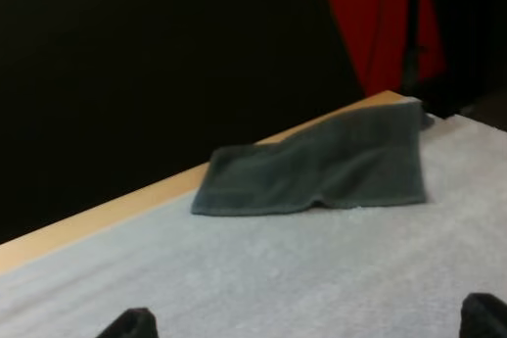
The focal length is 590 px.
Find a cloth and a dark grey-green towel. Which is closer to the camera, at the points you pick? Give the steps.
Cloth: pixel (313, 314), depth: about 54.2 cm
Dark grey-green towel: pixel (357, 158), depth: about 76.5 cm
Compare the depths: 54.2 < 76.5
Closer: cloth
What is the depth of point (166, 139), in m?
1.116
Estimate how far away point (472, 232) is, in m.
0.621
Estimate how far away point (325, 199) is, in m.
0.690
